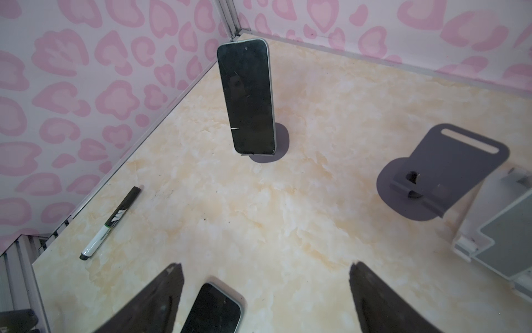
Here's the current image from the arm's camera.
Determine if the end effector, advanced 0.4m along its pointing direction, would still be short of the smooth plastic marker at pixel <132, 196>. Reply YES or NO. NO.
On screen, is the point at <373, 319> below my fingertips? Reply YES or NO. YES.
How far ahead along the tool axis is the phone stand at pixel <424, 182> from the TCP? 0.119m.
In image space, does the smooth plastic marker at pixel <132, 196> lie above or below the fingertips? Above.
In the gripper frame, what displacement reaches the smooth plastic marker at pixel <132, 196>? Left: 0.266m, down: 0.126m and forward: 0.244m.
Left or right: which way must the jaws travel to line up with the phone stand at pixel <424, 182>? Right.
